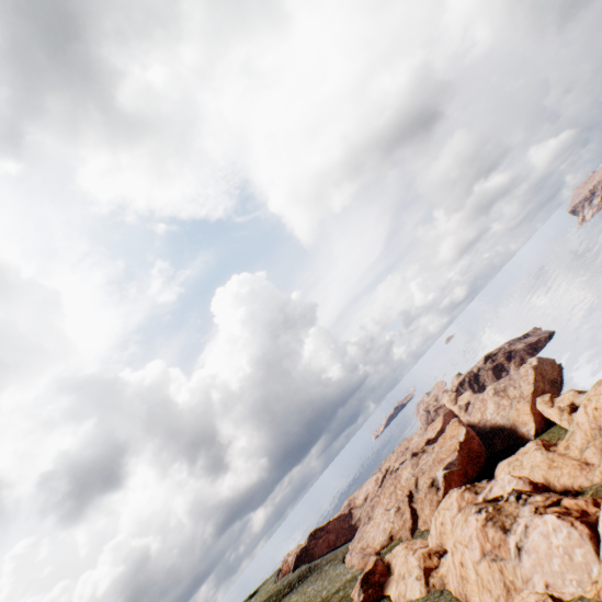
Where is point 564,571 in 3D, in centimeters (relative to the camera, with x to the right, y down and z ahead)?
(1988, 2048, 2759)

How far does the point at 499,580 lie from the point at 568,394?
49.6 m

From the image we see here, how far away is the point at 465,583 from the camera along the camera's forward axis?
1380 inches

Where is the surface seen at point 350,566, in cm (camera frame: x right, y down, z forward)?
(954, 5188, 7035)

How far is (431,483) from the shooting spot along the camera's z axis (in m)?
67.4

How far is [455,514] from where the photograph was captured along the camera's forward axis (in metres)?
48.4

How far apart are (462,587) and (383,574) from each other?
76.7 feet

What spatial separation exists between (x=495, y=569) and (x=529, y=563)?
3707 mm

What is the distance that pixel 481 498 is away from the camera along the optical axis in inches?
1845

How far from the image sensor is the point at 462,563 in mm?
35759

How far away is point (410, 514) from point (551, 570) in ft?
146

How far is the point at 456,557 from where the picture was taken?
120ft

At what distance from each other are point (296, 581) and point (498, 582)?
206 ft

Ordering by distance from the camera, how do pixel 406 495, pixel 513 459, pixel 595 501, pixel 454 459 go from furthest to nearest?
1. pixel 406 495
2. pixel 454 459
3. pixel 513 459
4. pixel 595 501

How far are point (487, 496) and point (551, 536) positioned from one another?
19.4 metres

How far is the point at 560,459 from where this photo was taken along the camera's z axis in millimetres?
47688

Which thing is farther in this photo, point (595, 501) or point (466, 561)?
point (466, 561)

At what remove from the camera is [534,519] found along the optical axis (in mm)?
30508

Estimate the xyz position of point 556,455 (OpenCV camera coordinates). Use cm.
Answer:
(3523, 2132, 4988)

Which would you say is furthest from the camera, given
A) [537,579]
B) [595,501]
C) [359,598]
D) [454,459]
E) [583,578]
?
[454,459]

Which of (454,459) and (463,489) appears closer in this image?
(463,489)

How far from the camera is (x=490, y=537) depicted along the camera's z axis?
33.2 meters

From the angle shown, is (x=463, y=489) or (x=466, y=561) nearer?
(x=466, y=561)
